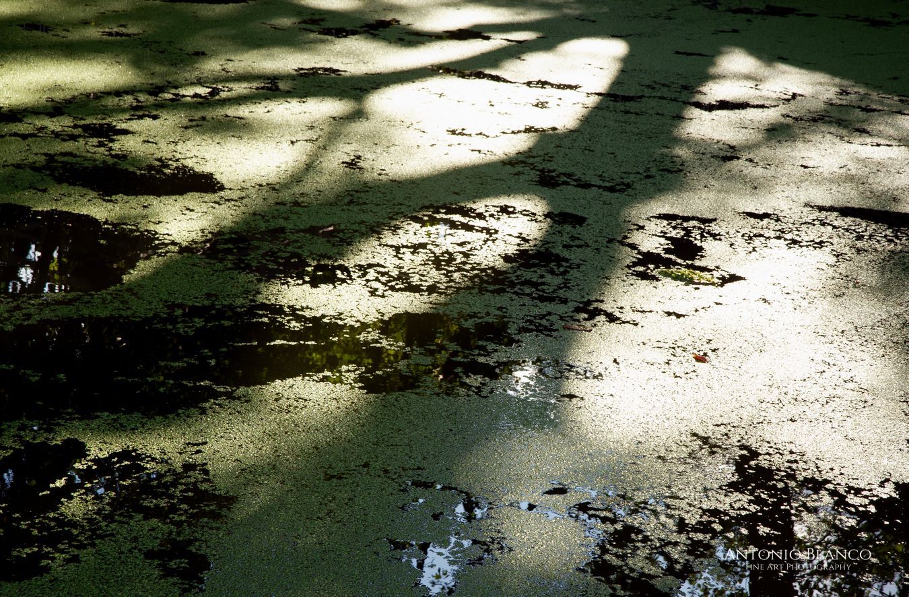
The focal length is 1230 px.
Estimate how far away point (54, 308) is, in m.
4.225
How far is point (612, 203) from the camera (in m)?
5.410
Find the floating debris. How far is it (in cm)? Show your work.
Location: (688, 275)
Endpoints: (656, 270), (719, 281)
Size in pixels = √((719 − 656)² + (281 − 270)²) = 64 px
Real size ≈ 25.0 cm
Distance = focal length × real size / size in pixels = 1230 × 25.0 / 64 = 480.5 cm
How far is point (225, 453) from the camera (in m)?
3.685
